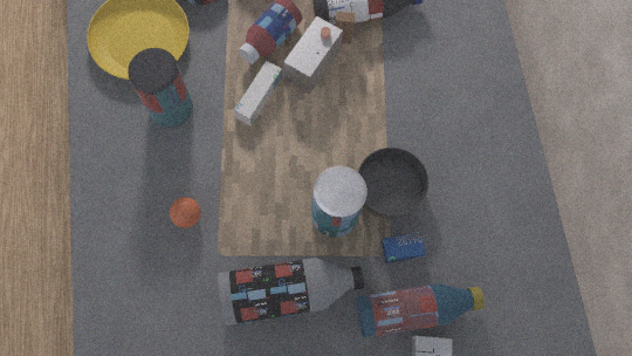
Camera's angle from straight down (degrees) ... 18°
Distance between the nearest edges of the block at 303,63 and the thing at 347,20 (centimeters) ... 0.6 cm
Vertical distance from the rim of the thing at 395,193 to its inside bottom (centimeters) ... 3.3 cm
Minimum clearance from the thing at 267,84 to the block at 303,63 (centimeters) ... 0.5 cm
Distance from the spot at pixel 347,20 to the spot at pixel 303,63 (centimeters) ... 9.3 cm
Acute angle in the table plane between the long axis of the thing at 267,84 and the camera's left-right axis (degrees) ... 61°
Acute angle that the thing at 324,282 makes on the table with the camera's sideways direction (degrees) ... 10°
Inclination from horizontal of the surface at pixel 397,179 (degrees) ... 0°
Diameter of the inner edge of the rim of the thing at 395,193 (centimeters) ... 9.7 cm
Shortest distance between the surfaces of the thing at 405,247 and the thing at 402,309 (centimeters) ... 4.2 cm
